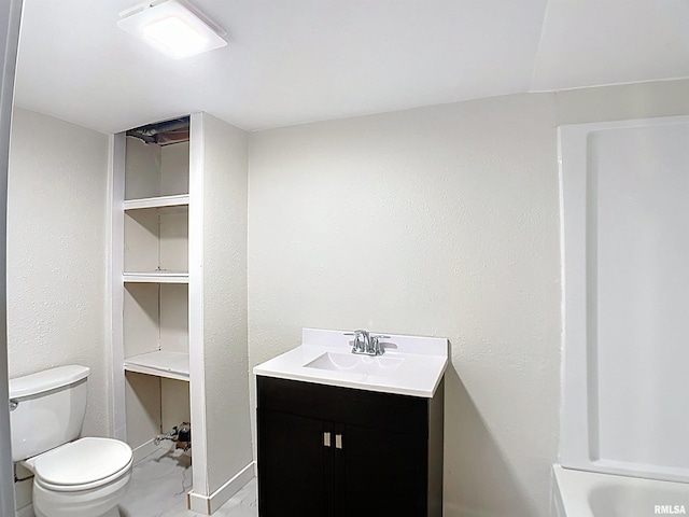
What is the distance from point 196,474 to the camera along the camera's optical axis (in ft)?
7.02

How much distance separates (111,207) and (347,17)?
194 cm

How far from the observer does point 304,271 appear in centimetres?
235

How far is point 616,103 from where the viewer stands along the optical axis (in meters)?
1.78

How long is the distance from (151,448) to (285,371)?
1.62m

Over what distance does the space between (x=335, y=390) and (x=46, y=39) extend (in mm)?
1733

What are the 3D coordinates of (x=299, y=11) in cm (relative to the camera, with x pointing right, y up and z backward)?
(-15, 80, -127)

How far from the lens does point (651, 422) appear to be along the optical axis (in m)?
1.72

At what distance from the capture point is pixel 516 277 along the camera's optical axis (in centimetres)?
192

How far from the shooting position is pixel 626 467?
173 centimetres

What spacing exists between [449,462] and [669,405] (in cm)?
102

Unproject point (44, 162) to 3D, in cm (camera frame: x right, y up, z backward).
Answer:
(-165, 53, -215)

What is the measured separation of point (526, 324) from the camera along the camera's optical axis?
1.90 metres

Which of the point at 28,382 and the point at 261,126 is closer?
the point at 28,382

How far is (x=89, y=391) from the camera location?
235 cm

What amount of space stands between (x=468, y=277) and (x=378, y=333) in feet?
1.90

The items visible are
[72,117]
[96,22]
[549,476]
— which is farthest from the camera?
[72,117]

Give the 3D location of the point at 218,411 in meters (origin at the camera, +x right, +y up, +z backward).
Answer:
(-0.72, -0.87, -2.23)

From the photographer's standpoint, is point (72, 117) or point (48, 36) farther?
point (72, 117)

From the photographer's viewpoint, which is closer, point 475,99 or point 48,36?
point 48,36

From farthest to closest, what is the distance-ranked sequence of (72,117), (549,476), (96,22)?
(72,117), (549,476), (96,22)

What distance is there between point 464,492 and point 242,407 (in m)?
1.34

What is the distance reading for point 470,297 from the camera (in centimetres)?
199
